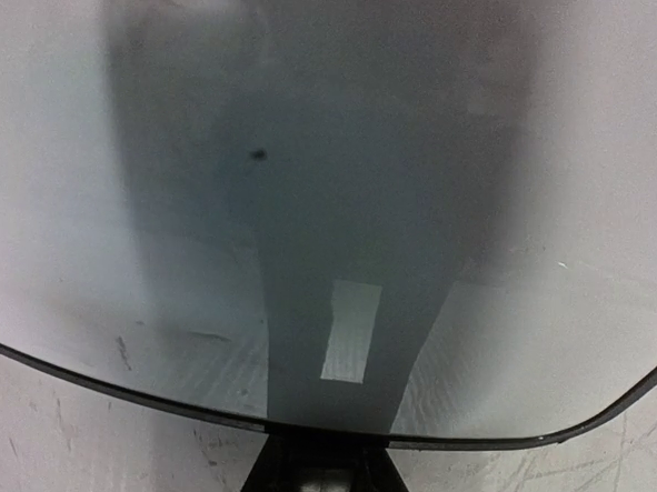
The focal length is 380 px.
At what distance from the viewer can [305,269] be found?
6.1cm

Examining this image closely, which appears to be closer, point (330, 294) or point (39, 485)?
point (330, 294)

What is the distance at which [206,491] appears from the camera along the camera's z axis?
0.093m

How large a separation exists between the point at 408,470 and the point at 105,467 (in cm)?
9.3

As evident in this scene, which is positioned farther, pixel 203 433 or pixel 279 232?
pixel 203 433

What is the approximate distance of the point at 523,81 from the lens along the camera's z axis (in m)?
0.042

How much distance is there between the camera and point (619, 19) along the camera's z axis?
0.034 m

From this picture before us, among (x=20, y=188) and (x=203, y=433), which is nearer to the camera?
(x=20, y=188)

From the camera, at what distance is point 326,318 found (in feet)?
0.215

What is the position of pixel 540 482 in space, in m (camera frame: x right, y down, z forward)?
(0.072, 0.079, 0.099)

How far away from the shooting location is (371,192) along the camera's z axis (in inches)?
2.08

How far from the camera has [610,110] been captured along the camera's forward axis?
42mm

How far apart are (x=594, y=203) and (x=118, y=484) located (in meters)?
0.140

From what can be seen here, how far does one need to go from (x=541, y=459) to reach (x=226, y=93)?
0.446 ft

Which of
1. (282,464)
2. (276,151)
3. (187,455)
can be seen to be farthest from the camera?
(187,455)

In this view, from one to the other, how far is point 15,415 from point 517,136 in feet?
0.519

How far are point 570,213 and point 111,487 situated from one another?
0.452 ft

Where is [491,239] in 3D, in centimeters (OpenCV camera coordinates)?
(2.5, -0.1, 5.6)

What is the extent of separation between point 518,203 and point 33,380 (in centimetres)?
14.3

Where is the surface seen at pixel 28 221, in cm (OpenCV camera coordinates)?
(-6.0, -0.5, 6.0)

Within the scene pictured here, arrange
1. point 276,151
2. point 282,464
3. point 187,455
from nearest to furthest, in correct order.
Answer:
point 276,151, point 282,464, point 187,455

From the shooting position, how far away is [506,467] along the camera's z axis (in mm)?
100

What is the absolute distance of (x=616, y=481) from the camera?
0.098m
